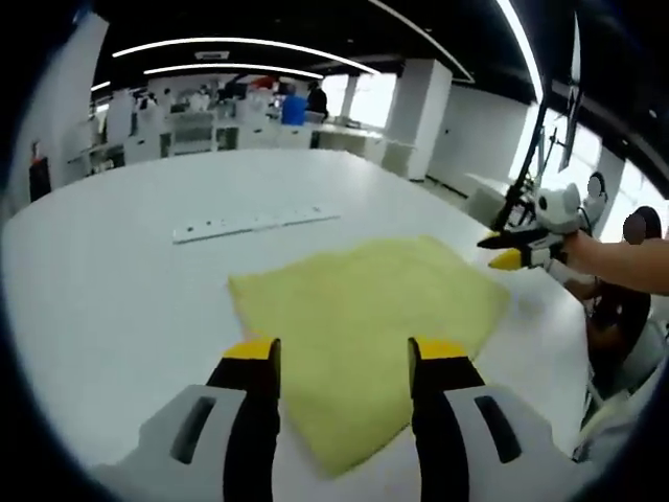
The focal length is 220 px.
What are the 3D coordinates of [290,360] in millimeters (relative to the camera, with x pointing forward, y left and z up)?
(164, 45, -94)

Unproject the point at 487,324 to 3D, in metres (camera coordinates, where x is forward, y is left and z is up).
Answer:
(0.234, -0.189, -0.101)

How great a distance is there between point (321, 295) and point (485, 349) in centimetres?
20.6

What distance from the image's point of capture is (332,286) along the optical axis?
0.249 metres

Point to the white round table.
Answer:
(115, 303)

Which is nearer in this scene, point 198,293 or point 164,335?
point 164,335

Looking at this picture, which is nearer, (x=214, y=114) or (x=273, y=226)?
(x=273, y=226)

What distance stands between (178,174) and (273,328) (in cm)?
54.3

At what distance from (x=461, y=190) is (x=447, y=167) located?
580mm

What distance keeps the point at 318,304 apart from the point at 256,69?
22.835 ft

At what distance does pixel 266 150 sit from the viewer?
0.793 metres

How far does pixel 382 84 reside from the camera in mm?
4263

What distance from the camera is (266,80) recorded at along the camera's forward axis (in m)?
4.633

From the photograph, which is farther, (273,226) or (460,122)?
(460,122)

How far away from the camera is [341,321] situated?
210mm

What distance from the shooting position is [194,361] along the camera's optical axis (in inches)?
5.41

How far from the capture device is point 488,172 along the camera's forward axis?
352.6 centimetres

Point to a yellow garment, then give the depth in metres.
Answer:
(366,309), 0.229 metres

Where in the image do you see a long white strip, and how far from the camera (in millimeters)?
[256,222], 331 millimeters

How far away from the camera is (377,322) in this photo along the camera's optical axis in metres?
0.217
